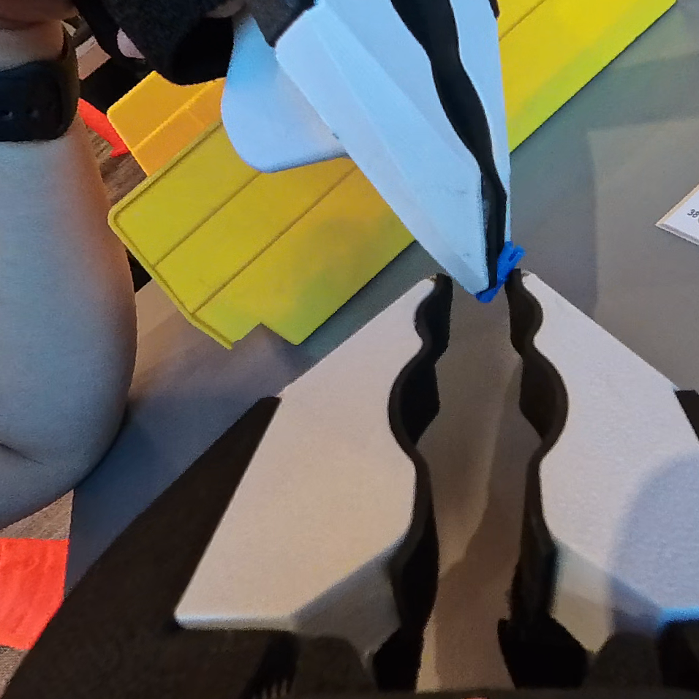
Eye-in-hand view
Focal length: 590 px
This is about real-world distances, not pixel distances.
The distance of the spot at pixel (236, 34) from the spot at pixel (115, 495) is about 25.4 centimeters.
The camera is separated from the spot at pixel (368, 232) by 27.9 centimeters.
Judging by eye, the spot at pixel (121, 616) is 7.2 centimeters from the camera.
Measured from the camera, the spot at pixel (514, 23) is 24.4 centimeters away.
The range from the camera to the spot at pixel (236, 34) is 13.9 centimeters.
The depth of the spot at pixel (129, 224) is 24.1 centimeters.
